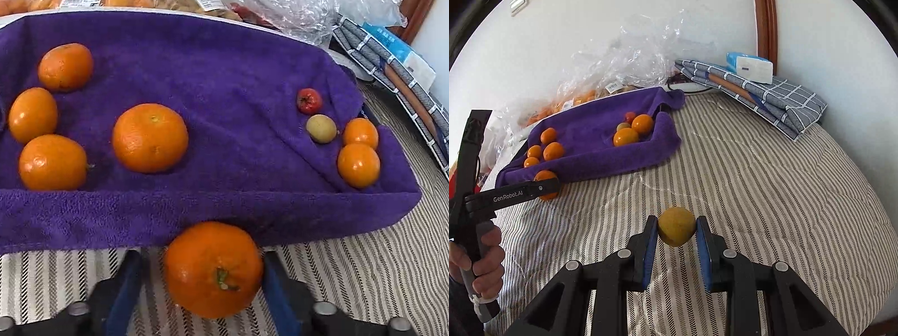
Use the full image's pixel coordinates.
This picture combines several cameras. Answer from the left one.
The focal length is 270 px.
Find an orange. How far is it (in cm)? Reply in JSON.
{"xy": [213, 268], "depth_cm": 9.6}
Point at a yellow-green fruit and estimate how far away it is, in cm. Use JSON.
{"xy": [322, 129], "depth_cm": 18.8}
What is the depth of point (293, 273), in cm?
14.1
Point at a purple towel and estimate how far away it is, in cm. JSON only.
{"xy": [206, 78], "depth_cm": 21.2}
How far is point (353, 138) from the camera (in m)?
0.184
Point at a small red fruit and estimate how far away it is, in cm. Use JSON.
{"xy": [309, 100], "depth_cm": 21.0}
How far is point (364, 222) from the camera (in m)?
0.150
